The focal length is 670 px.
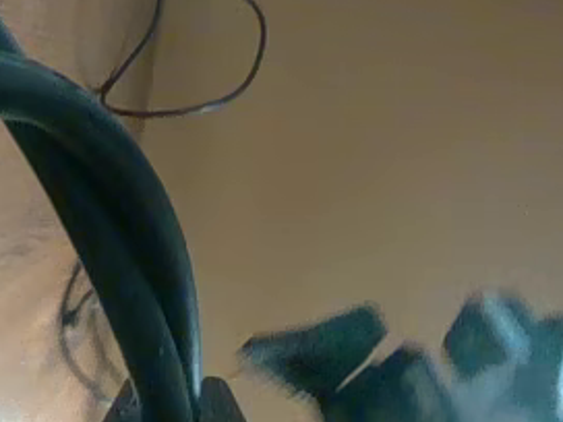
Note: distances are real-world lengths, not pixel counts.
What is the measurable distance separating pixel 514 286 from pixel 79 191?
95.7 centimetres

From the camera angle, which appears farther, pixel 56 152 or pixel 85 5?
pixel 85 5

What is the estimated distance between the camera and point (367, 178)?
0.945 meters

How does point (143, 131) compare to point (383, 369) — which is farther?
point (143, 131)

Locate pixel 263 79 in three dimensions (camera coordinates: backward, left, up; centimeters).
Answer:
(-92.7, 2.6, 18.2)

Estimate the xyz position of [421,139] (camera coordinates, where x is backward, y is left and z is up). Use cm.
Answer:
(-93.7, -18.5, 9.8)

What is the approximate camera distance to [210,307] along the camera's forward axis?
972 mm

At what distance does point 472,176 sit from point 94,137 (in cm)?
91.4

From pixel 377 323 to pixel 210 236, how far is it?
0.615 m

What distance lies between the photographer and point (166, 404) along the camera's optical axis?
0.078 m

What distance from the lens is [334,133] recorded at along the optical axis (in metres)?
0.937

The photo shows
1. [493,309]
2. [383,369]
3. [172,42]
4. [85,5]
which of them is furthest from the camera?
[172,42]

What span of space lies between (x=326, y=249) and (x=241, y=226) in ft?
0.400

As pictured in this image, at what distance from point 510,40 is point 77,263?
2.054 feet

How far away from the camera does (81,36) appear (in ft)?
1.853

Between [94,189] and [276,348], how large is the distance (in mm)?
272

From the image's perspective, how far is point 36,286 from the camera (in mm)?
577

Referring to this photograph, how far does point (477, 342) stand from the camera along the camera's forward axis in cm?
32.6

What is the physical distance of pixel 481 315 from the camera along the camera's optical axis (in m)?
0.323

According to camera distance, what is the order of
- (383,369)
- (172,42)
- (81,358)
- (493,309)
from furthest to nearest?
(172,42), (81,358), (383,369), (493,309)

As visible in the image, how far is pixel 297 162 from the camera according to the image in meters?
0.942

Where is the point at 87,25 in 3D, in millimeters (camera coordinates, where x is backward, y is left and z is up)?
(-578, 173, 166)
